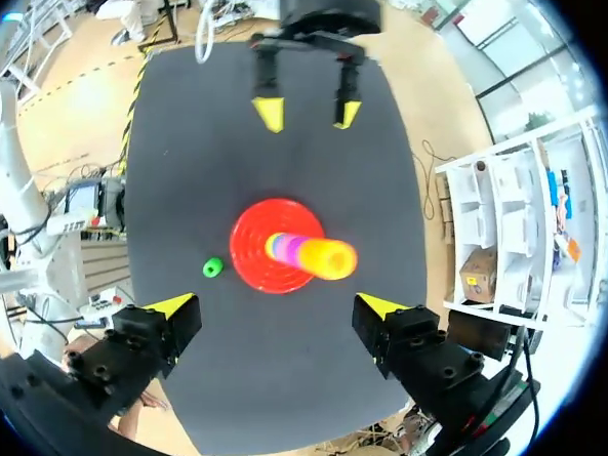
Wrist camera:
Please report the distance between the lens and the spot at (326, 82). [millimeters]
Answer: The spot at (326, 82) sits about 446 mm away.
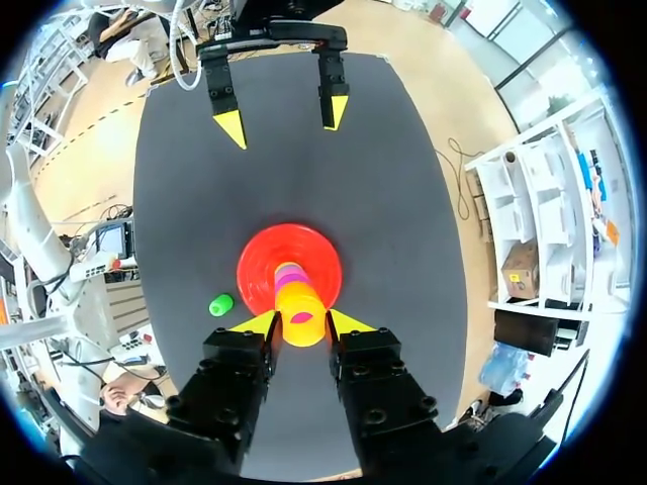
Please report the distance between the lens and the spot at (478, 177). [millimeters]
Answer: The spot at (478, 177) sits about 1231 mm away.
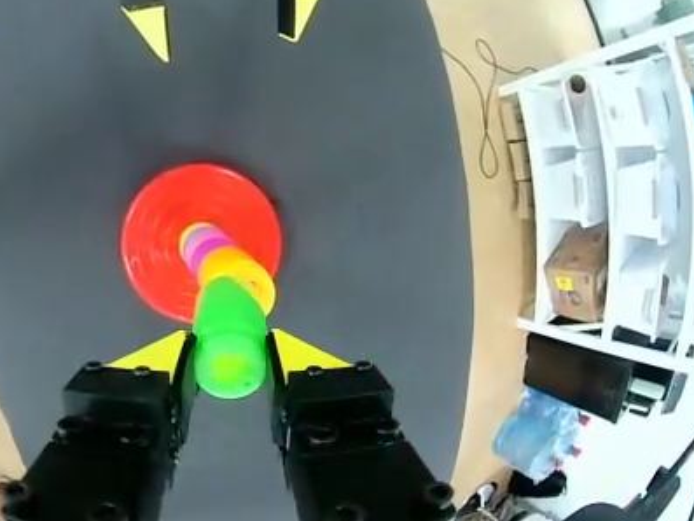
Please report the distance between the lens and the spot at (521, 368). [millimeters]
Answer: The spot at (521, 368) sits about 1869 mm away.
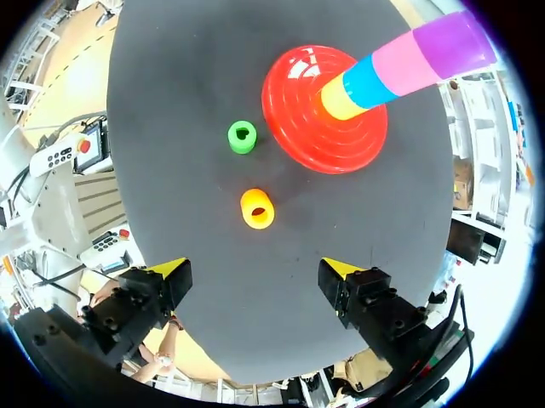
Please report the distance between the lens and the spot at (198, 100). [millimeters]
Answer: The spot at (198, 100) sits about 177 mm away.
